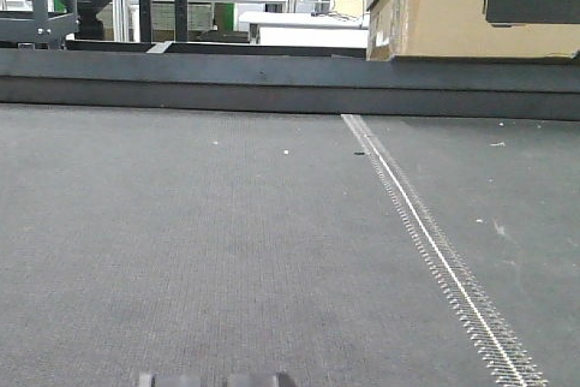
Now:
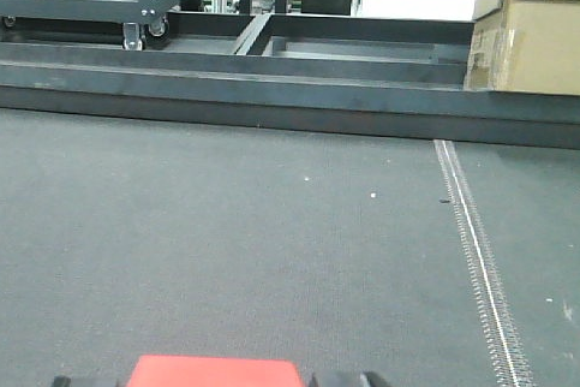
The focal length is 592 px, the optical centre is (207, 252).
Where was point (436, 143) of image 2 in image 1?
[344, 116]
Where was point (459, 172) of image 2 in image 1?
[370, 134]
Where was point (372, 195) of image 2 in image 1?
[285, 152]
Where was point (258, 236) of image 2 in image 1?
[165, 185]
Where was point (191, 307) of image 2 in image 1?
[87, 244]
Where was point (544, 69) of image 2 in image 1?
[442, 33]
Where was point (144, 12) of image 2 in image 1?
[40, 30]
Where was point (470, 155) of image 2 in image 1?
[378, 123]
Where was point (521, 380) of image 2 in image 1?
[465, 284]
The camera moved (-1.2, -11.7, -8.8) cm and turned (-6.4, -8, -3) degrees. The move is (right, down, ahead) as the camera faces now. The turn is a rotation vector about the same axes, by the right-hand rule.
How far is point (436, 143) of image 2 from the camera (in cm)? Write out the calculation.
Match in image 1: (344, 116)
Lens distortion: small
With the camera's turn undone = (344, 116) rotated by (6.4, 8, 3) degrees = (450, 46)
Disparity in y = 46 - 143 = -97 px
Pixels from centre = 46 - 252 = -206 px
Depth = (focal length × move down - pixels from centre × move ahead) / disparity = (592 × (-11.7) - (-206) × (-8.8)) / (-97) = (-6926.4 - 1812.8) / (-97) = -8739.2 / (-97) = 90.1 cm
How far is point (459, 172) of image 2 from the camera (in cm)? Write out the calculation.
Match in image 1: (370, 134)
Lens distortion: small
With the camera's turn undone = (370, 134) rotated by (6.4, 8, 3) degrees = (478, 67)
Disparity in y = 67 - 172 = -105 px
Pixels from centre = 67 - 252 = -185 px
Depth = (focal length × move down - pixels from centre × move ahead) / disparity = (592 × (-11.7) - (-185) × (-8.8)) / (-105) = (-6926.4 - 1628) / (-105) = -8554.4 / (-105) = 81.5 cm
